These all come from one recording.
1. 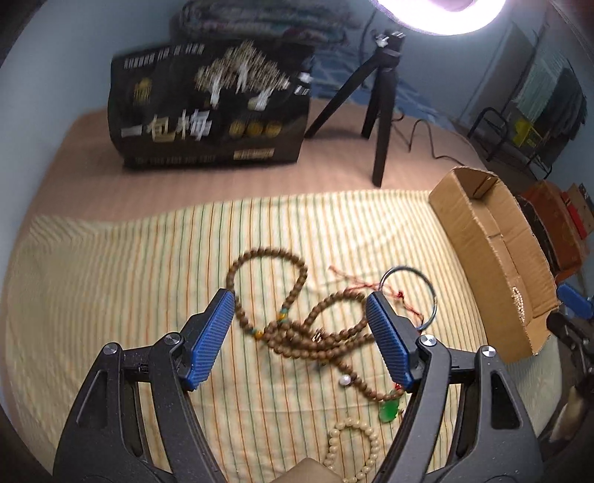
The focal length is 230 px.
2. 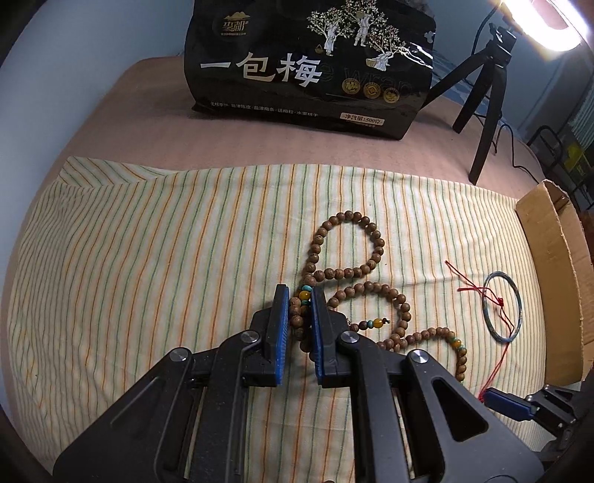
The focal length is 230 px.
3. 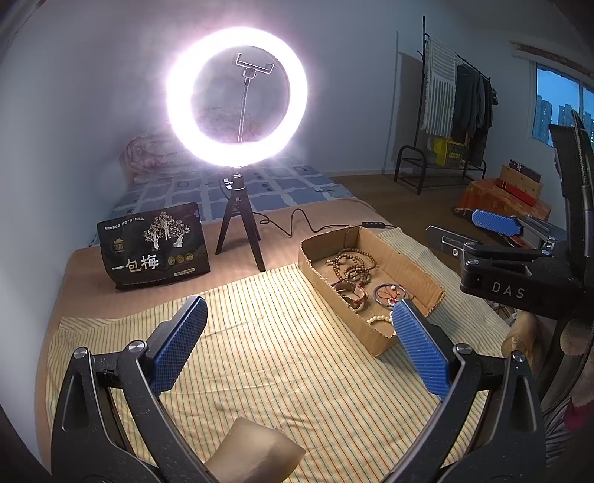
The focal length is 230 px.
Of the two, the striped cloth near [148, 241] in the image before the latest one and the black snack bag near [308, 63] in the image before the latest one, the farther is the black snack bag.
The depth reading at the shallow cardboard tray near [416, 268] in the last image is 394 millimeters.
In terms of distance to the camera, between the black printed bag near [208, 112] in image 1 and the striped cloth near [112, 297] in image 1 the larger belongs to the black printed bag.
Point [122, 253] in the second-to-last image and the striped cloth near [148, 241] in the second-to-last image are 24 millimeters apart.
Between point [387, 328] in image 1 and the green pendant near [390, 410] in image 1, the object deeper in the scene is the green pendant near [390, 410] in image 1.
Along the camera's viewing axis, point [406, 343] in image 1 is 72 millimeters out.
